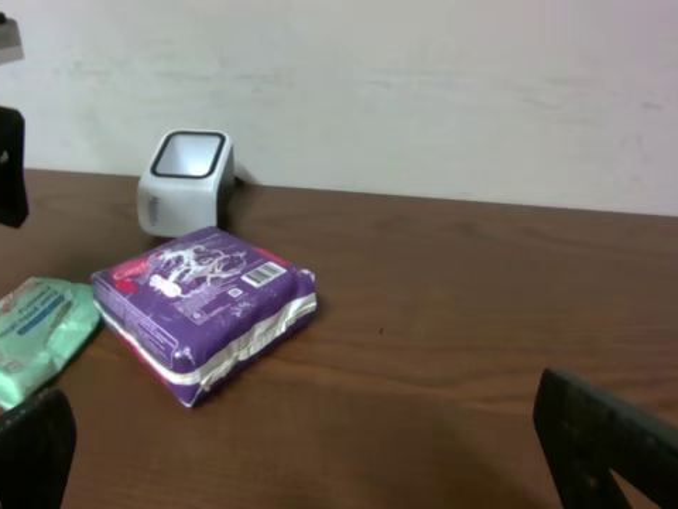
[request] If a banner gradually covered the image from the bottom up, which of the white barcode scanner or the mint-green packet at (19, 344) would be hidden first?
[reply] The mint-green packet
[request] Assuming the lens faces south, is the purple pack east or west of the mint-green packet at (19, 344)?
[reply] West
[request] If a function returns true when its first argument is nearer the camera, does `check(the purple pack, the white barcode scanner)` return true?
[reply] Yes
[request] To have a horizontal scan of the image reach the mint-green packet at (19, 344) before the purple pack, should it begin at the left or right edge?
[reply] Left
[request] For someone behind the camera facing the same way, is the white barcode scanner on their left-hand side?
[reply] Yes
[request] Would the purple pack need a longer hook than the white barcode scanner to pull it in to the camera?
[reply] No
